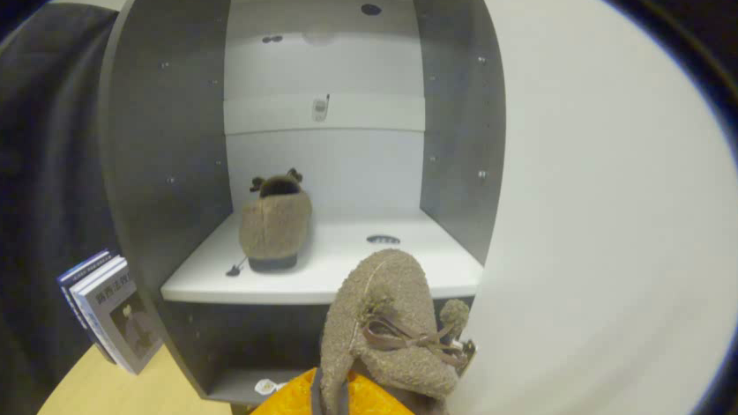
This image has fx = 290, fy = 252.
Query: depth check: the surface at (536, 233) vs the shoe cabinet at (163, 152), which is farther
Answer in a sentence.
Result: The shoe cabinet at (163, 152) is farther.
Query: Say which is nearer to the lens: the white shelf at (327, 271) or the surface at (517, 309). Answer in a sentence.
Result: The surface at (517, 309) is closer to the camera.
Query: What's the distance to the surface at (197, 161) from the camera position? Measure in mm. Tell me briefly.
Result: Maybe 331 millimetres.
